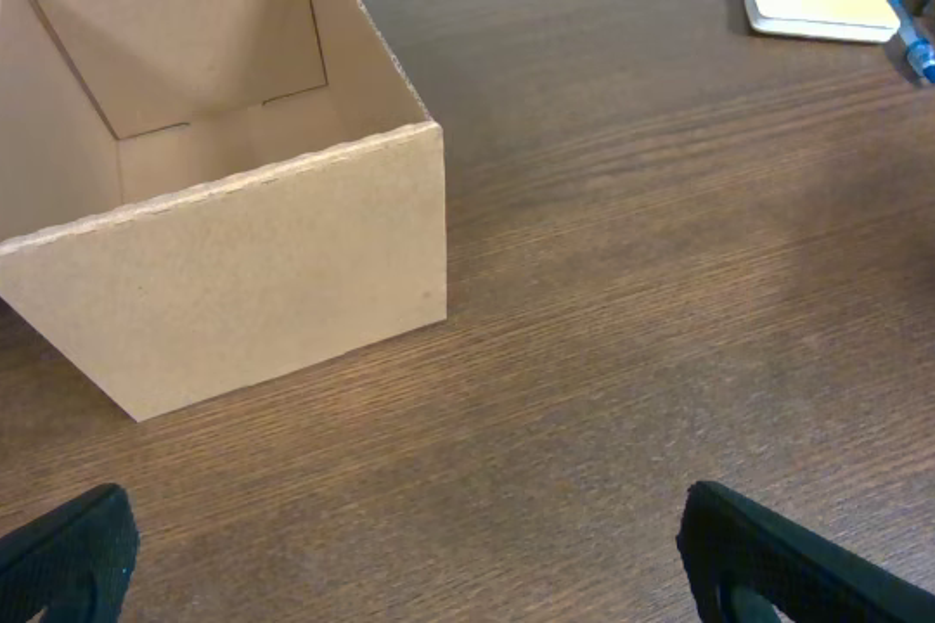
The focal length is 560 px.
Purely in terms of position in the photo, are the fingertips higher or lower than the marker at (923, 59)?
lower
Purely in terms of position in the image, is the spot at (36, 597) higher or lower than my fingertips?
lower
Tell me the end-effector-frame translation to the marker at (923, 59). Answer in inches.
right: 11.8 inches / up: 2.4 inches / forward: 11.5 inches
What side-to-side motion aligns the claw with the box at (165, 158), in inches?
left: 5.5 inches
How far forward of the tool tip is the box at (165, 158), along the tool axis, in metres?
0.249 metres
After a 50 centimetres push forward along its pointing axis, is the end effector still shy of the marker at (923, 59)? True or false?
false
